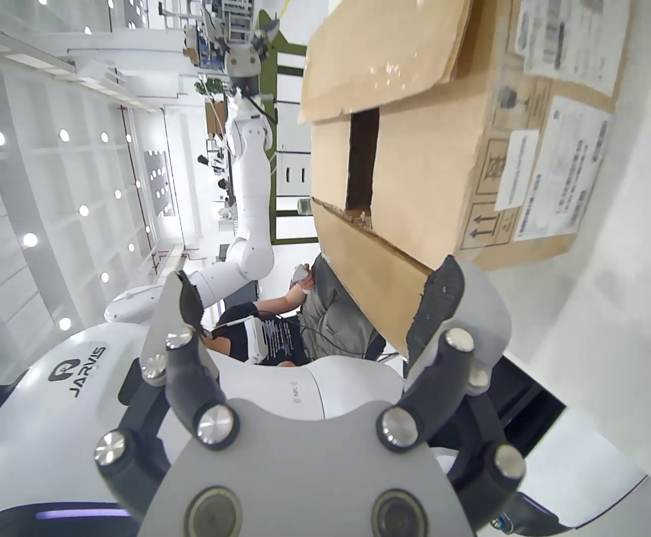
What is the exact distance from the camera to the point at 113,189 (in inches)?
225.69

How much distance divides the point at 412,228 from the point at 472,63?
0.112 m

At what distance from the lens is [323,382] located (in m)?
0.407

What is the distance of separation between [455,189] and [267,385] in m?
0.375

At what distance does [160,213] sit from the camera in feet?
22.221

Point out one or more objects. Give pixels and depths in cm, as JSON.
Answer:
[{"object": "cardboard box", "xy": [407, 152], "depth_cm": 19.2}]

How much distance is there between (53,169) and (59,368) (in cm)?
622.8

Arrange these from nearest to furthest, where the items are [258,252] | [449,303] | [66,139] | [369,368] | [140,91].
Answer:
1. [449,303]
2. [369,368]
3. [258,252]
4. [66,139]
5. [140,91]

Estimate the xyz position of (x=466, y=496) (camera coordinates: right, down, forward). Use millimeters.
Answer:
(37, 57, 53)

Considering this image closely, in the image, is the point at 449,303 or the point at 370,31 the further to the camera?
the point at 370,31

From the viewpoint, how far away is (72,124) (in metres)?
4.541

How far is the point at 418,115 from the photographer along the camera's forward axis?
0.569 feet

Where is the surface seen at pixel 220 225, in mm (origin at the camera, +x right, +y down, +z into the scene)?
(-2734, -981, 6884)

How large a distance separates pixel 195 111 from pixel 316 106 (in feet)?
23.926

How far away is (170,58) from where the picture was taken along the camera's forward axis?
4.524 m

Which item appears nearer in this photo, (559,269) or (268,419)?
(268,419)

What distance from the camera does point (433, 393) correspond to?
0.061 m

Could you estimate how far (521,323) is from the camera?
26.6cm
